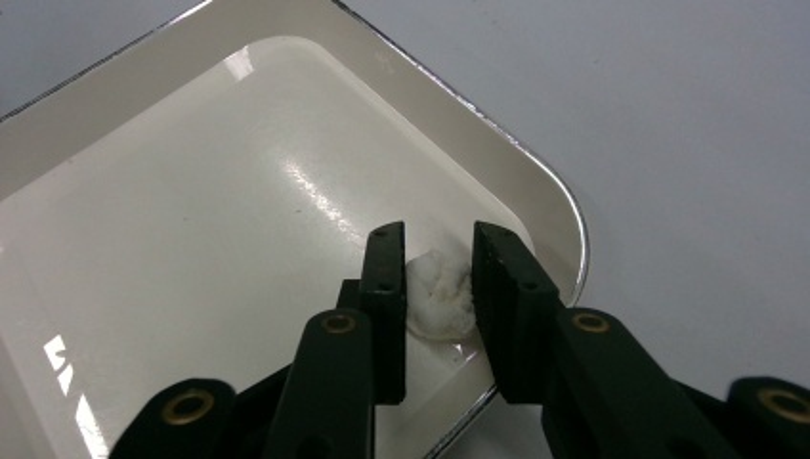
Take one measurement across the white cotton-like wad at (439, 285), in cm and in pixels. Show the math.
True span ~ 2.0 cm
Opposite edges: (438, 251), (441, 339)
Apparent span = sqrt((441 - 438)**2 + (339 - 251)**2) = 88 px
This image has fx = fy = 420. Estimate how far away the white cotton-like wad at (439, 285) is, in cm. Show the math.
Depth = focal length * true span / apparent span = 420 * 2.0 / 88 = 9.5 cm
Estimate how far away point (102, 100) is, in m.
0.135
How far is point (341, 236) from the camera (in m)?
0.120
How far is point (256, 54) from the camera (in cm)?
15.2
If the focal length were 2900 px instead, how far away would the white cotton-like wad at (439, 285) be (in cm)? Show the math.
Depth = focal length * true span / apparent span = 2900 * 2.0 / 88 = 65.9 cm
